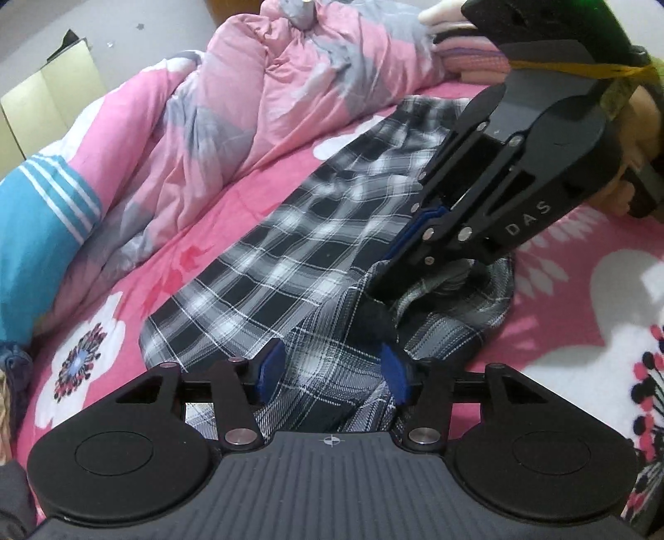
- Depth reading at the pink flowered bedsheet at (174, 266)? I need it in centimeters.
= 39.9
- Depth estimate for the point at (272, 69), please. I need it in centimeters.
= 61.1
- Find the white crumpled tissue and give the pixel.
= white crumpled tissue not found
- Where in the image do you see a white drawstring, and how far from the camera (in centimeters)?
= not found
